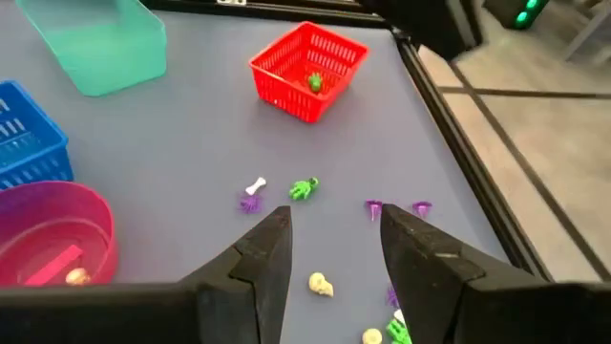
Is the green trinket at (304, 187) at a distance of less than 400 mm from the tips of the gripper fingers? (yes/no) yes
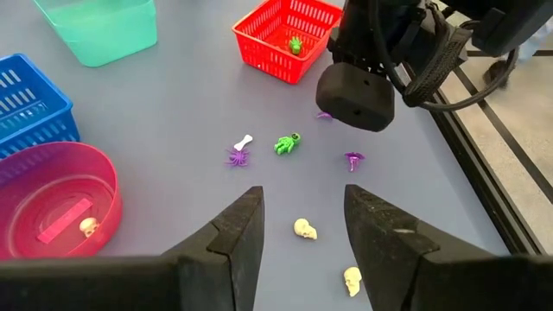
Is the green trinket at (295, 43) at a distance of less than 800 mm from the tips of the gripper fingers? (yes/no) yes
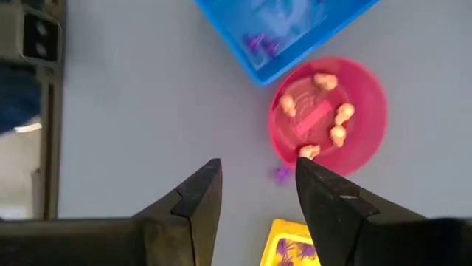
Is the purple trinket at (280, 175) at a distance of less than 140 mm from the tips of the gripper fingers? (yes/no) no
